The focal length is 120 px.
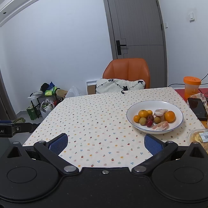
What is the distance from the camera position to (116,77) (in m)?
1.174

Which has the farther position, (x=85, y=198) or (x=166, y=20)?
(x=166, y=20)

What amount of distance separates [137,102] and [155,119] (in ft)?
0.647

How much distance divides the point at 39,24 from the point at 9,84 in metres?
1.542

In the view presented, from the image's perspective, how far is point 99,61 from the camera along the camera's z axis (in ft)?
6.009

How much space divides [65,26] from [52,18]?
0.333 metres

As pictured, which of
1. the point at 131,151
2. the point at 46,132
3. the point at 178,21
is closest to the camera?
the point at 131,151

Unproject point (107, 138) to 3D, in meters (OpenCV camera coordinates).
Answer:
(0.013, 0.112, 0.376)

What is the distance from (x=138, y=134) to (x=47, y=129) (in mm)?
376

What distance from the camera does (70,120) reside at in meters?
0.515

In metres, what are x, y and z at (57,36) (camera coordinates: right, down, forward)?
(-0.798, -1.143, 1.692)

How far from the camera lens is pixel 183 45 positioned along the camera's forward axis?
1.066m

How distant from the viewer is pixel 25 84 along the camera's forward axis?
84.16 inches

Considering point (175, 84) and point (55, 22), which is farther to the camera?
point (55, 22)

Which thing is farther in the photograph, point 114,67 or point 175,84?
point 175,84

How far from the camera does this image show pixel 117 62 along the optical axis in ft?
3.830

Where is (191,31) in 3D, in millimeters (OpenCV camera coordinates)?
(894, -761, 809)

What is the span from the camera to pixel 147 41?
5.246 ft

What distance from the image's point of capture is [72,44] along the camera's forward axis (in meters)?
1.741

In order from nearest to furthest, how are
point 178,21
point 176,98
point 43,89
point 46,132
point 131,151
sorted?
point 131,151 → point 46,132 → point 176,98 → point 178,21 → point 43,89

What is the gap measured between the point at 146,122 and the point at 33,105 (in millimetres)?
2305

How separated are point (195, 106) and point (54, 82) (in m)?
2.143

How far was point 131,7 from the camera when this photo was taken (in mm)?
1375
